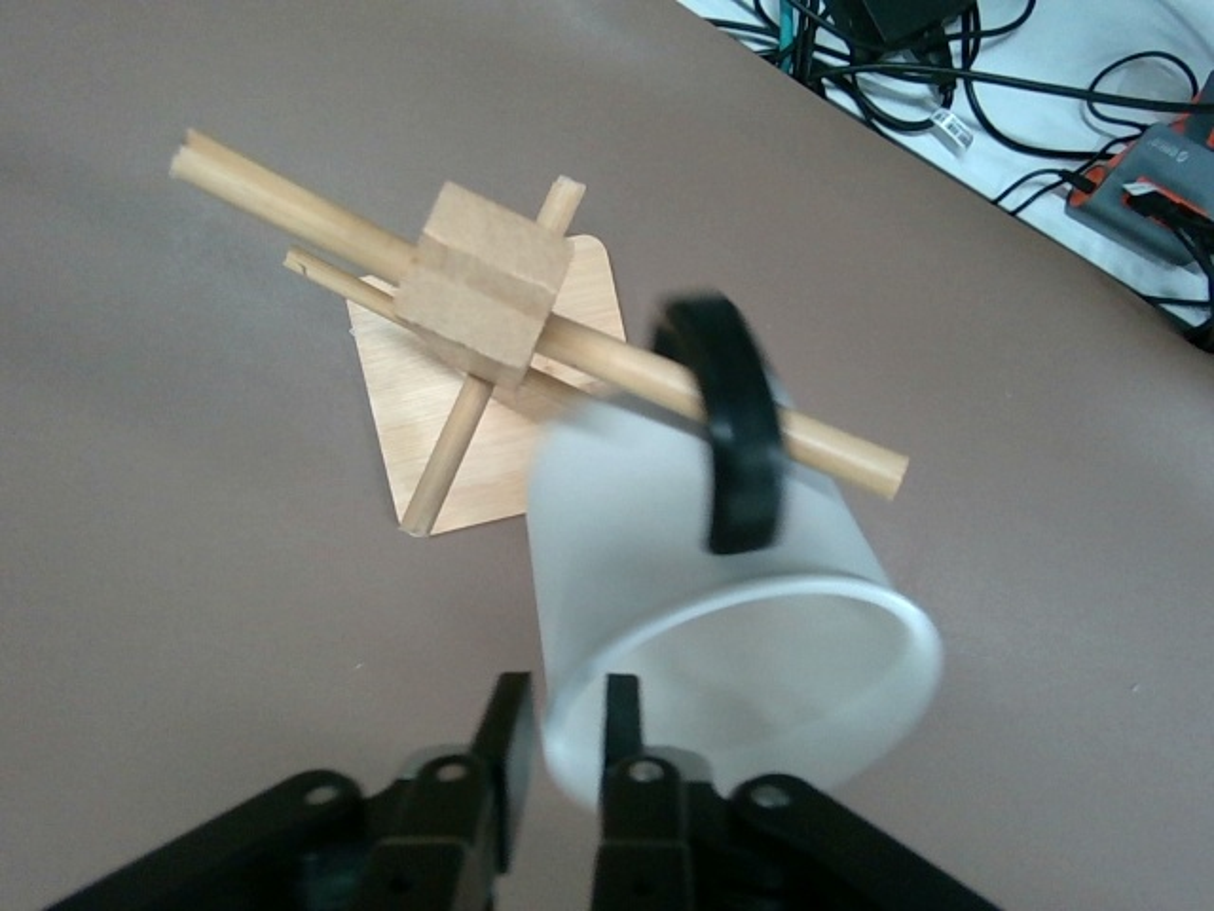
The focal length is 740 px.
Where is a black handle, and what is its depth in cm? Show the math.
Pixel: (702, 333)
Endpoints: (692, 296), (762, 547)
Size in the image = sqrt((762 - 692)^2 + (547 - 296)^2) = 261 px
Physical size ≈ 5.5 cm
Distance from the camera = focal length * physical size / size in the image = 740 * 5.5 / 261 = 15.6 cm
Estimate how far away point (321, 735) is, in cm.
45.7
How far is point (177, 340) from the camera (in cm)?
43.6
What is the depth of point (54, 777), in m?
0.437
